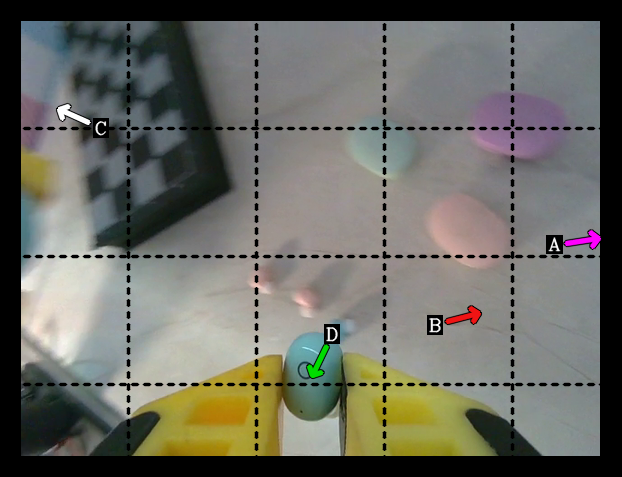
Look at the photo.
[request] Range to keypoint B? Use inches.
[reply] 10.4
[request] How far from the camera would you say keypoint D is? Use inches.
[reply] 3.3
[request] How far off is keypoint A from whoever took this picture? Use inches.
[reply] 9.4
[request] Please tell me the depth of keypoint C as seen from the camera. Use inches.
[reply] 21.8
